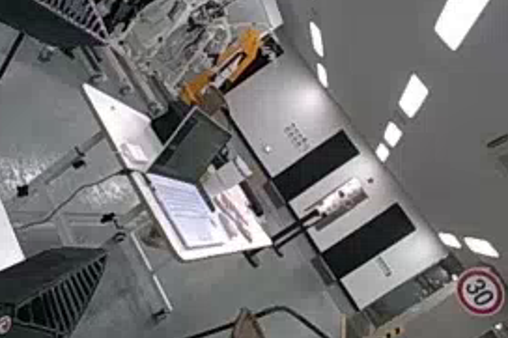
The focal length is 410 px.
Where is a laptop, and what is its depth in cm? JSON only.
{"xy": [198, 139], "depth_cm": 124.7}
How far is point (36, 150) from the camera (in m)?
2.135
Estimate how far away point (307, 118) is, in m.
8.773
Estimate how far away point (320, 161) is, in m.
8.726
